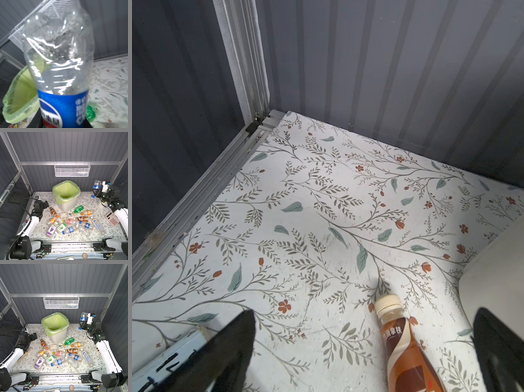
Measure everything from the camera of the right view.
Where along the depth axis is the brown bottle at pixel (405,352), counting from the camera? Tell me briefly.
Close to 218 millimeters.
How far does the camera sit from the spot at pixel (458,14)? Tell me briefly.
Depth: 289 millimeters.
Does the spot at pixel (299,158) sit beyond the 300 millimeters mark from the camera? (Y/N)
Y
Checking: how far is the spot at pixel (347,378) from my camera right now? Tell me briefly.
240 millimeters or so.
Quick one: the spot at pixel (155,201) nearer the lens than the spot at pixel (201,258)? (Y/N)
N
